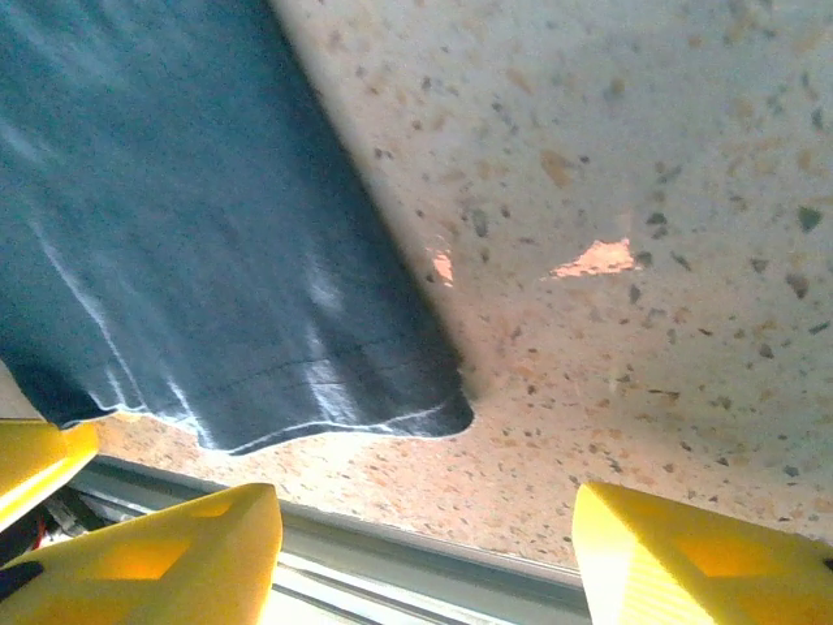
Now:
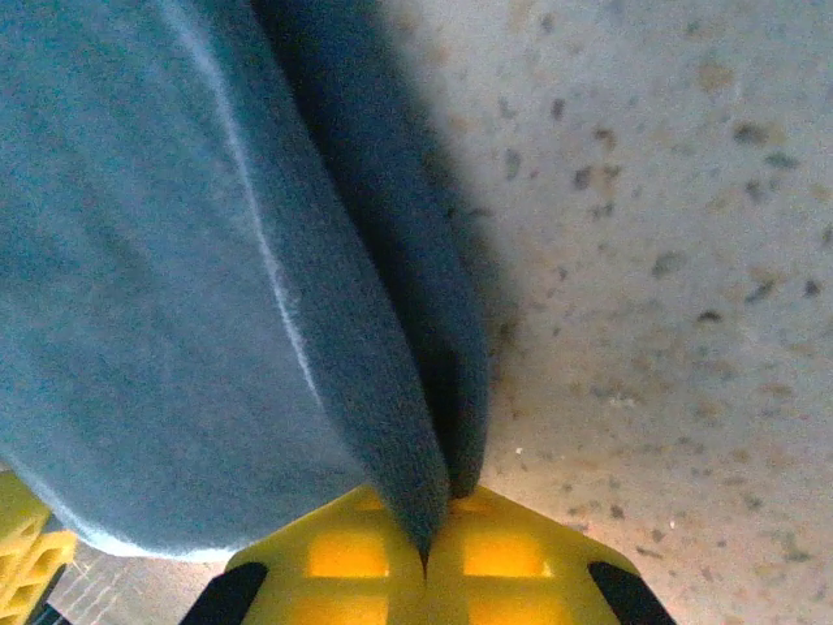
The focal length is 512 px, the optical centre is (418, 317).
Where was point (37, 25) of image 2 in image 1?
out of view
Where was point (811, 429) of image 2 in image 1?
out of view
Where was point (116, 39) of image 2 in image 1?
out of view
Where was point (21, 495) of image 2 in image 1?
out of view
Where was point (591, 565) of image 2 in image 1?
on the gripper
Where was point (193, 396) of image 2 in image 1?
out of view
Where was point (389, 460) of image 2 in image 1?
moved
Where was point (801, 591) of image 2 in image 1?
out of view
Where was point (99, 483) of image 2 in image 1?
out of view
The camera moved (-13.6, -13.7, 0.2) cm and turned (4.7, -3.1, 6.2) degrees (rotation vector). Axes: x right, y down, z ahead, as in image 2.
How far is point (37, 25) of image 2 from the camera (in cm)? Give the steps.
Same point in image 1: out of view, so can't triangulate
Depth by eye ≈ 7.2 cm
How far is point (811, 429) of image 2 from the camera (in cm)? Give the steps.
Same point in image 1: out of view, so can't triangulate
Depth by eye ≈ 6.0 cm
